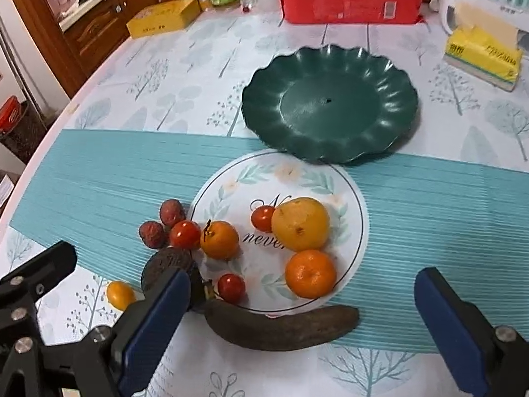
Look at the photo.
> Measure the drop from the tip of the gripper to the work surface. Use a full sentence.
The fingertips are 15.8 centimetres off the work surface.
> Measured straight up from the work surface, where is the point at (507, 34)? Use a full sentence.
Relative to the work surface, the height of the point at (507, 34) is 7.0 centimetres.
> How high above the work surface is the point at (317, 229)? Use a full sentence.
Measured up from the work surface, the point at (317, 229) is at 3.8 centimetres.
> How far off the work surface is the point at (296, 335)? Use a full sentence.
The point at (296, 335) is 2.9 centimetres above the work surface.
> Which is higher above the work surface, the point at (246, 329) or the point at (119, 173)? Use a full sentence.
Of the point at (246, 329) and the point at (119, 173), the point at (246, 329) is higher.
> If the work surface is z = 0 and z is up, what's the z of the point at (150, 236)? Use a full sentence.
The point at (150, 236) is 2.4 centimetres above the work surface.
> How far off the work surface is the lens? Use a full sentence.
The camera is 28.6 centimetres above the work surface.
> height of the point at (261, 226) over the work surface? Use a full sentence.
Measured up from the work surface, the point at (261, 226) is at 1.6 centimetres.
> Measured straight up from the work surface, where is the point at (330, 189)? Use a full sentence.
The point at (330, 189) is 0.0 centimetres above the work surface.
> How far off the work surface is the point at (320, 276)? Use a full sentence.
The point at (320, 276) is 3.1 centimetres above the work surface.
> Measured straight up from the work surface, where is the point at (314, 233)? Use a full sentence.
The point at (314, 233) is 3.8 centimetres above the work surface.
